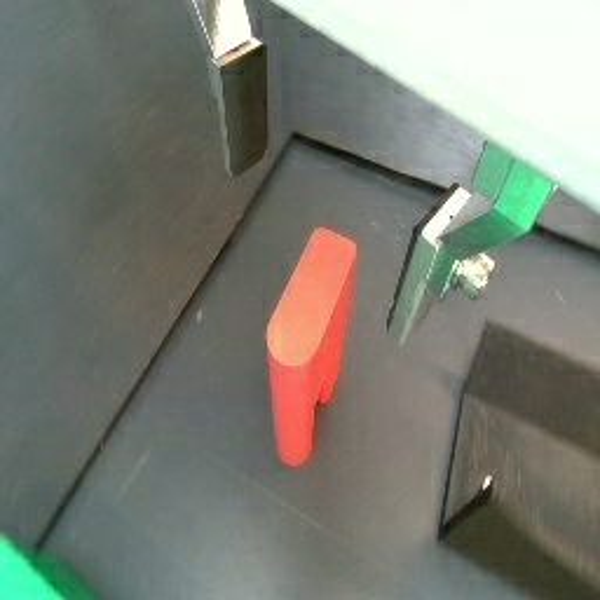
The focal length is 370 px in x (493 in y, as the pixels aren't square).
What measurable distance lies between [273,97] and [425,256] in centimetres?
29.5

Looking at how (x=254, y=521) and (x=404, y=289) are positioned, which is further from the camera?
(x=254, y=521)

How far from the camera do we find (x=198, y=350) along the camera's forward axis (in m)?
0.276

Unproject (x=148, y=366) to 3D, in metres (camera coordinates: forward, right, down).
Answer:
(0.268, -0.105, 0.035)

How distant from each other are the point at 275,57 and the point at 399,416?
0.288 m

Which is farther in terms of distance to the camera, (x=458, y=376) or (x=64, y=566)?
(x=458, y=376)

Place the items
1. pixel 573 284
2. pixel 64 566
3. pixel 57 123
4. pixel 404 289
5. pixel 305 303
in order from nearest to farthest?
pixel 404 289 → pixel 305 303 → pixel 64 566 → pixel 57 123 → pixel 573 284

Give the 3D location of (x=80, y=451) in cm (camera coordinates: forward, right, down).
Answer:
(22.8, -13.3, 7.0)

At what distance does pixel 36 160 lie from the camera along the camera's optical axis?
22.5 cm

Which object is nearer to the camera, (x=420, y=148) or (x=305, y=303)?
(x=305, y=303)

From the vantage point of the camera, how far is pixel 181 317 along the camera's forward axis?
28.8 cm

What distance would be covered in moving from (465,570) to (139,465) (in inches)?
8.04

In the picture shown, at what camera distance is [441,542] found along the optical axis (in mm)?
212

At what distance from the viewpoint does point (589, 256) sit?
1.027 feet

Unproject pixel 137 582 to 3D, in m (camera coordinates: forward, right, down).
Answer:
(0.208, -0.089, 0.120)

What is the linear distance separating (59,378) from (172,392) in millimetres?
70

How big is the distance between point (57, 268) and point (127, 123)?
94 millimetres

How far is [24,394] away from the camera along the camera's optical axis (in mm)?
211

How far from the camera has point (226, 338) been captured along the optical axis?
280 millimetres

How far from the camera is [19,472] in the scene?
20.7 cm

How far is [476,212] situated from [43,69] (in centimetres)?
26.4

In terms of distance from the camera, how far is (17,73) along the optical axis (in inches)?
8.75

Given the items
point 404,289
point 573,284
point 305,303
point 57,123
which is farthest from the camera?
point 573,284
